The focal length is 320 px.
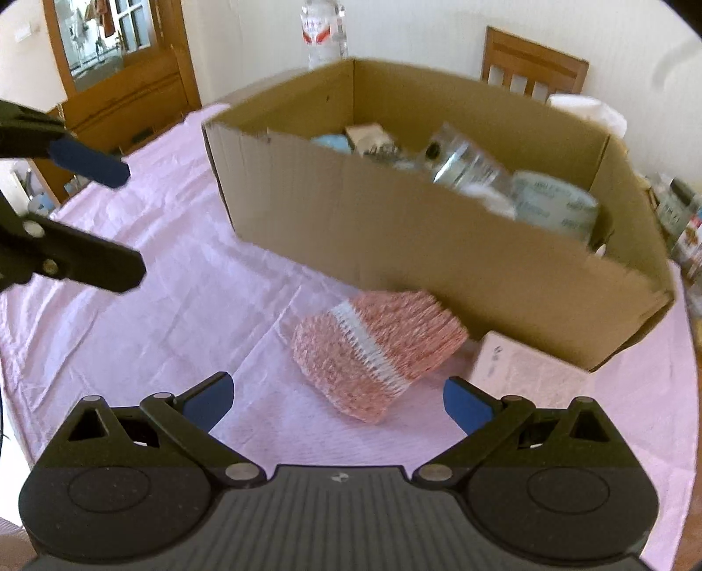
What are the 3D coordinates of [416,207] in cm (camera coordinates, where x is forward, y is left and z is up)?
(14.3, -3.5, 4.4)

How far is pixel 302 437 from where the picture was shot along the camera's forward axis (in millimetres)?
170

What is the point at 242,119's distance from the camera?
0.21 meters

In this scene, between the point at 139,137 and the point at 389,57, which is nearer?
the point at 139,137

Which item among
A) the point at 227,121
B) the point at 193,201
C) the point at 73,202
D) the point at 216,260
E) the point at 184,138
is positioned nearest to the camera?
the point at 227,121

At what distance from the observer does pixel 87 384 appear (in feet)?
0.61

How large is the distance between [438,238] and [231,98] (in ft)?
1.86

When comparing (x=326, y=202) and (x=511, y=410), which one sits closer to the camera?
(x=511, y=410)

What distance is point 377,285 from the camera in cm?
20.9

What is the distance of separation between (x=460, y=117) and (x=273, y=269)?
244mm

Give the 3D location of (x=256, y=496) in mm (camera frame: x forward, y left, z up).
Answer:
(49, 14, -34)

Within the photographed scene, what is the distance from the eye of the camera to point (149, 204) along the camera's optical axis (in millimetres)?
303

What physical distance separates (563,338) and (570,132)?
21.9 cm

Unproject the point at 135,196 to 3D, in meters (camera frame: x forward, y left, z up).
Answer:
(0.315, 0.237, 0.124)

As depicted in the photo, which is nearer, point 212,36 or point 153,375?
point 153,375

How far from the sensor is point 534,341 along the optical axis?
0.542 ft

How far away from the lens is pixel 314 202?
180 millimetres

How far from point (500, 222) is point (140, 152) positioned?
495 millimetres

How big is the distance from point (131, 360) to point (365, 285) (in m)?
0.18

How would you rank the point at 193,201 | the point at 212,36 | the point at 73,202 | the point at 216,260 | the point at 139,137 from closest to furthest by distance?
the point at 216,260
the point at 193,201
the point at 73,202
the point at 139,137
the point at 212,36

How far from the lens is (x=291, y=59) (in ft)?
4.22

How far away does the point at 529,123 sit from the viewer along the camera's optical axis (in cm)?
24.4
